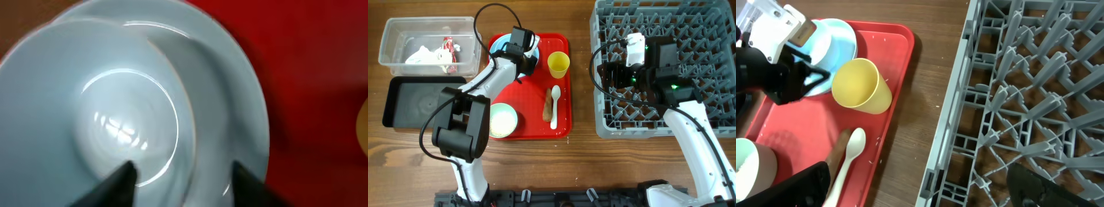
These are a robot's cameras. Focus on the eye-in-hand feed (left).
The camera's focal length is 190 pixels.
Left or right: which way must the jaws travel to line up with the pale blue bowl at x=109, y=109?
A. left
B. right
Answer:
A
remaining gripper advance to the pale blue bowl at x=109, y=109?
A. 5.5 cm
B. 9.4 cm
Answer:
A
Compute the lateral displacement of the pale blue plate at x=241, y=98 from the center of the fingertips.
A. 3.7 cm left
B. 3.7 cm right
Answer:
B
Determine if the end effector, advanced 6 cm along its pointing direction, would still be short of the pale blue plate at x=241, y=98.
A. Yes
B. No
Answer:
B
